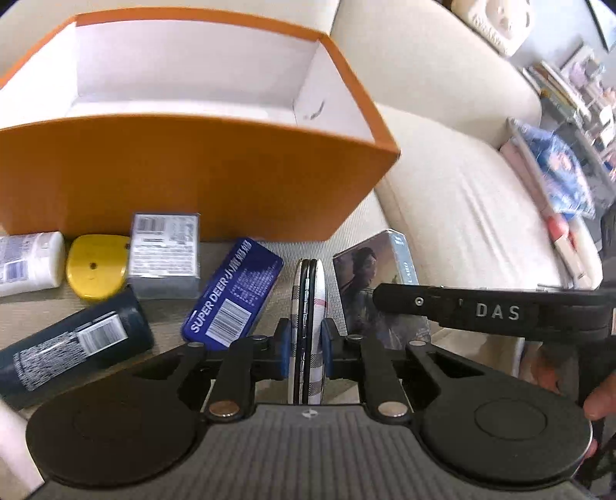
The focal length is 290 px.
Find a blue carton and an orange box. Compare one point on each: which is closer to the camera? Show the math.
Blue carton: pixel (227, 309), depth ≈ 17.9 cm
Orange box: pixel (110, 132), depth ≈ 10.1 cm
Compare the depths: 10.1 < 17.9
Closer to the camera: orange box
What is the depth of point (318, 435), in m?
0.055
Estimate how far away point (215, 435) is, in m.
0.053
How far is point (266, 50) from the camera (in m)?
0.246
